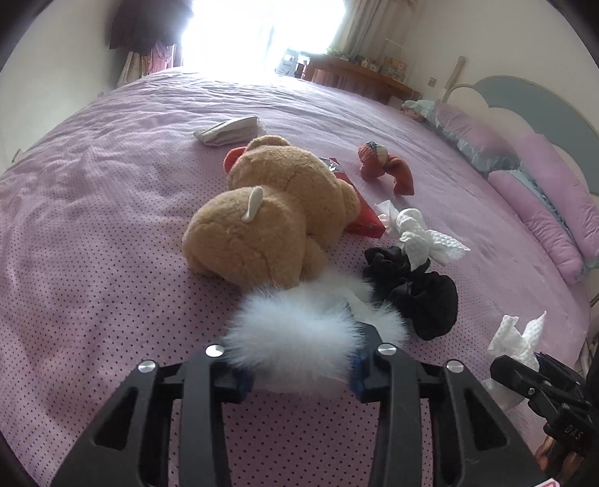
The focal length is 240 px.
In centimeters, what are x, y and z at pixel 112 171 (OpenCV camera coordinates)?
(-19.1, -7.6, 17.5)

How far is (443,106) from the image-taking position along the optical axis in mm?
1016

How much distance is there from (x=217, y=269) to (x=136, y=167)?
176 mm

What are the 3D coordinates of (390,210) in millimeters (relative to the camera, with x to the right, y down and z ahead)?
(76, -28, 183)

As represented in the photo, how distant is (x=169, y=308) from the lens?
0.113 metres

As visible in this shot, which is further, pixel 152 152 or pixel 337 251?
pixel 152 152

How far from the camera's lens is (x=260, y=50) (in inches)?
67.03

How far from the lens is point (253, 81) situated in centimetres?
68.6

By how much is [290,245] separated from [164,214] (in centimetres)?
11.3

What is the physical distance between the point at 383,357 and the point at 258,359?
4.4cm

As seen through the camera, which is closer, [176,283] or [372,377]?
[372,377]

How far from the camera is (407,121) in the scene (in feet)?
3.438

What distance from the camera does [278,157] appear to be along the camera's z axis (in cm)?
13.8

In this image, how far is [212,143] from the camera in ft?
0.786

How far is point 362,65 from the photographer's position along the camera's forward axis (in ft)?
5.583

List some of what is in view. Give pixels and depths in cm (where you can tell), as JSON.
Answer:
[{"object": "teddy bear", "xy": [272, 214], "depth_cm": 11.0}, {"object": "orange doll", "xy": [387, 165], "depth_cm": 26.5}, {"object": "folded white cloth", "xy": [231, 131], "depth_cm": 24.4}, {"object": "black cloth", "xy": [421, 291], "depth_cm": 13.5}, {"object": "pink dotted bedspread", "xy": [90, 223]}, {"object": "white fluffy tuft", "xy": [295, 329], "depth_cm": 8.2}]

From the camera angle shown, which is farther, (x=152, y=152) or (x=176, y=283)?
(x=152, y=152)

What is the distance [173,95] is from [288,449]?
61.9 cm
